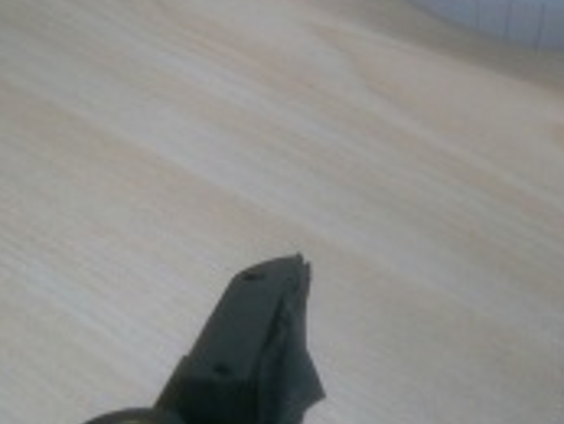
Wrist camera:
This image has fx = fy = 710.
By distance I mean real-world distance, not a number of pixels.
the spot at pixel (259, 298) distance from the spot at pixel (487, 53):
15.4 cm
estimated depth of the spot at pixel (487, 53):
21.5 cm
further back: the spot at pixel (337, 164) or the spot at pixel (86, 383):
the spot at pixel (337, 164)
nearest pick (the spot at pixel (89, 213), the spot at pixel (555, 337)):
the spot at pixel (555, 337)
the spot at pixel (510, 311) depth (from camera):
15.6 cm
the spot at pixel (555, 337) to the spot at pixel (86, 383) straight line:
10.5 cm
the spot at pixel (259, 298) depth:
9.0 cm
